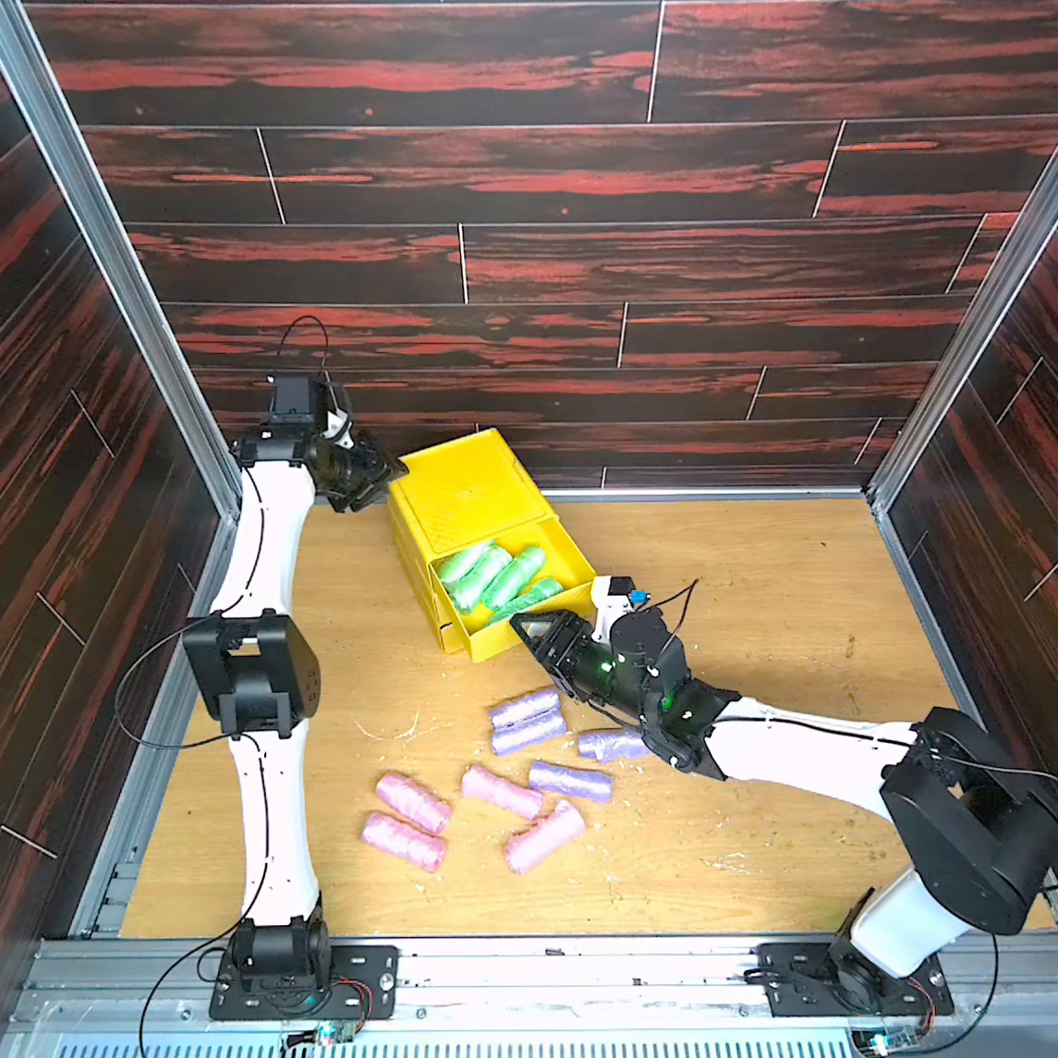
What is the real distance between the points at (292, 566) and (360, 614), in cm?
42.8
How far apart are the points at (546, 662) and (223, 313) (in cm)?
70.0
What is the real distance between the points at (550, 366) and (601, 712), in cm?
55.7
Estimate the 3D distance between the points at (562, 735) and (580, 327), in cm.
58.3
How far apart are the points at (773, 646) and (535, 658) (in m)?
0.469
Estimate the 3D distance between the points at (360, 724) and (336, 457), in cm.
37.9
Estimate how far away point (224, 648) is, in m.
0.640
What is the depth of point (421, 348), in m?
1.013
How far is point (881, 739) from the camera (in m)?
0.507
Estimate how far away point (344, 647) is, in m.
1.035
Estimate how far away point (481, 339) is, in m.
1.000
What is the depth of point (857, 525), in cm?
119.2
